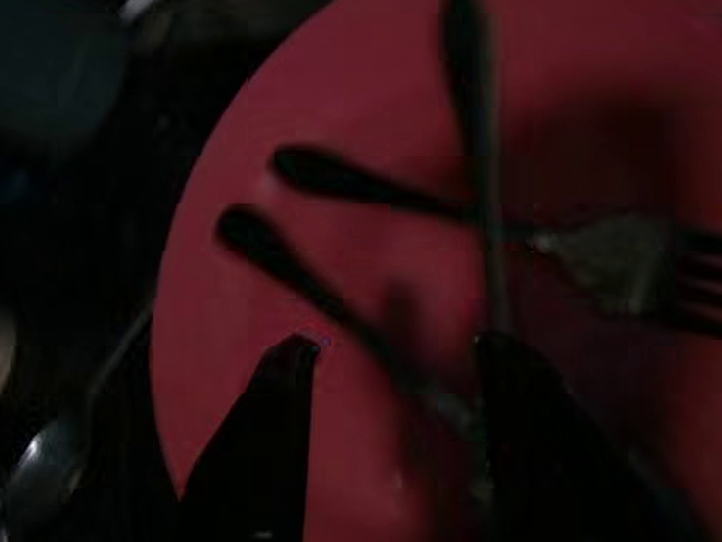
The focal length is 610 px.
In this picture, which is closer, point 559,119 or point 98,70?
point 559,119

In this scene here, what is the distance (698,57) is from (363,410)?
139 mm

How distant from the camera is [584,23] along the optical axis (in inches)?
6.71

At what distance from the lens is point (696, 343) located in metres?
0.145

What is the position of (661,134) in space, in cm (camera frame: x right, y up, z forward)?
(8.0, 3.6, 16.2)

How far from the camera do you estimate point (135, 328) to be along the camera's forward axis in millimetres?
300

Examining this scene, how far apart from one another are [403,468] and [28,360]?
245mm

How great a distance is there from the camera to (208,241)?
223 mm

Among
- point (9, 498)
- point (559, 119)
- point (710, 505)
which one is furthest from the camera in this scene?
point (9, 498)

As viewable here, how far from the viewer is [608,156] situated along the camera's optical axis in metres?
0.174

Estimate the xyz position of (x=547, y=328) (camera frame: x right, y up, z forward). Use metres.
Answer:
(0.053, -0.017, 0.173)

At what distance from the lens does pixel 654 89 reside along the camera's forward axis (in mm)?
162

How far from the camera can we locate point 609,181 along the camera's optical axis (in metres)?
0.173

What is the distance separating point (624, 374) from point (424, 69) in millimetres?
116

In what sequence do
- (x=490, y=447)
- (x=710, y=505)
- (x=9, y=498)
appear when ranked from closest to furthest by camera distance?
(x=490, y=447), (x=710, y=505), (x=9, y=498)

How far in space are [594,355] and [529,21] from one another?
9.8 cm

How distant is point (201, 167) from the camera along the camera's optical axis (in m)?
0.222

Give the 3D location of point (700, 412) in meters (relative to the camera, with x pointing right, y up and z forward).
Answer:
(0.078, -0.032, 0.139)

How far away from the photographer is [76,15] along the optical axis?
1.049 feet

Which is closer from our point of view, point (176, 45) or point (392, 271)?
point (392, 271)

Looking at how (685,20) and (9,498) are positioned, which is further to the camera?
(9,498)

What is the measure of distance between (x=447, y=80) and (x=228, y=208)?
0.296 feet

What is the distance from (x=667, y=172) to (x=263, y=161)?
0.132 metres
